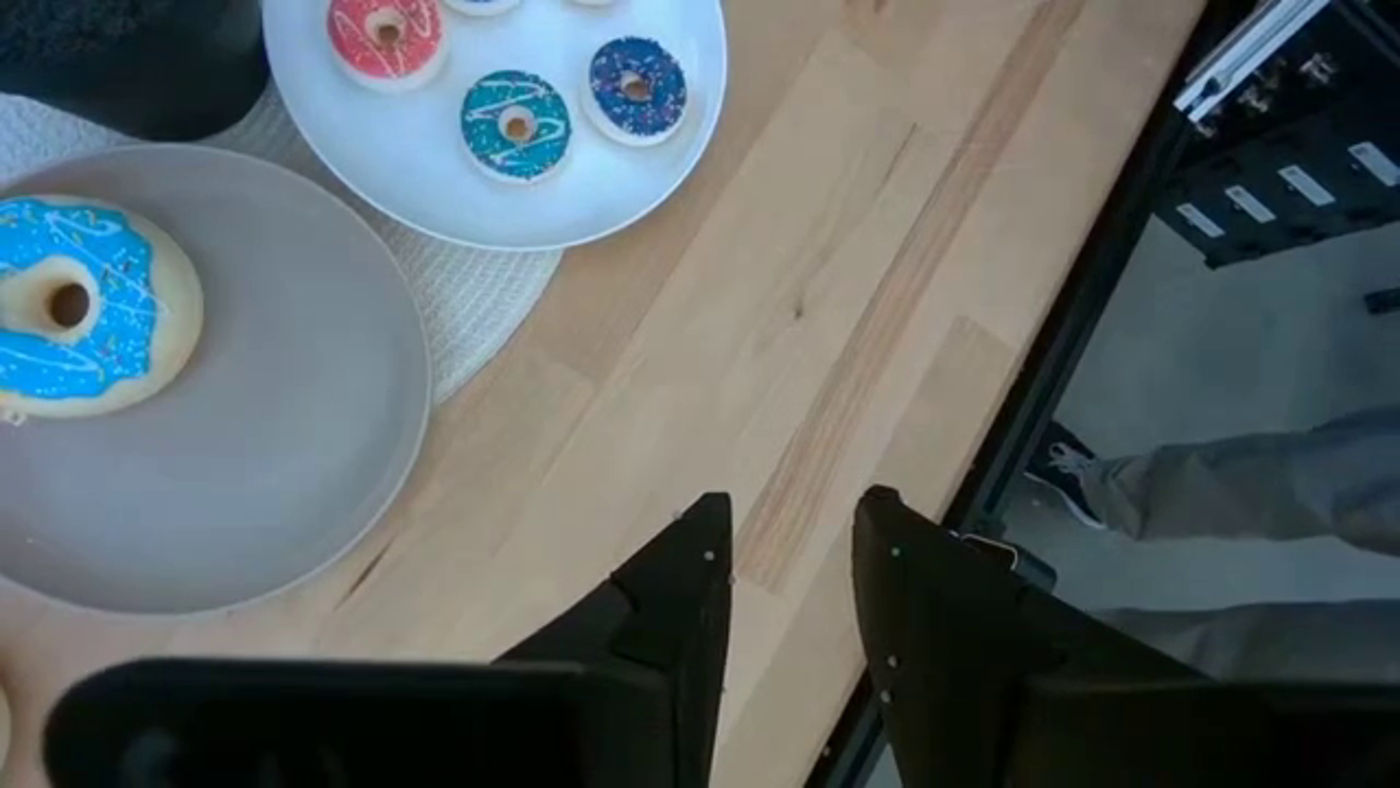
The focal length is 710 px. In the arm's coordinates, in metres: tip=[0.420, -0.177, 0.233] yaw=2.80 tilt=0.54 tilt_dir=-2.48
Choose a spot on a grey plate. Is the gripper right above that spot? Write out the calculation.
Grey plate: pixel (265, 469)
Where the gripper would land: (579, 491)
Gap right in the picture ≈ -0.132 m
Gap up in the picture ≈ 0.010 m
Picture right, in the arm's axes = (cos(yaw), sin(yaw)) = (cos(2.80), sin(2.80)) = (-0.942, 0.335)
Picture up, in the arm's axes = (-sin(yaw), cos(yaw)) = (-0.335, -0.942)
Move = gap right × picture right + gap up × picture up = -0.132 × (-0.942, 0.335) + 0.010 × (-0.335, -0.942) = (0.121, -0.054) m
Target = tip + move = (0.420, -0.177) + (0.121, -0.054) = (0.541, -0.231) m
Length of the move = √(0.121² + (-0.054)²) = 0.133 m
Lined up (within 0.02 m)? 0.133 ≥ 0.02, so no
